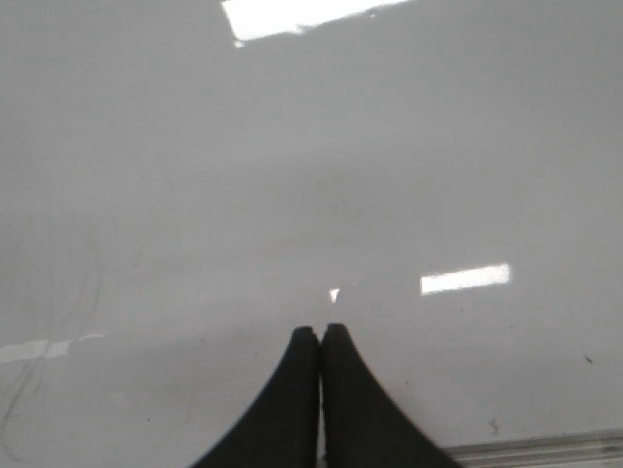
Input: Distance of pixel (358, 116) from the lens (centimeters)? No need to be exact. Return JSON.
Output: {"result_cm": 19}
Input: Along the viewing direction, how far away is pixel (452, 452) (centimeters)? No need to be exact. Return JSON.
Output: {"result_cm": 18}
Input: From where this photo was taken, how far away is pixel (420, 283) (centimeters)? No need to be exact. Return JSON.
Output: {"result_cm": 19}
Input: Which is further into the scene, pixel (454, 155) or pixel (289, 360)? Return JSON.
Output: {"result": "pixel (454, 155)"}
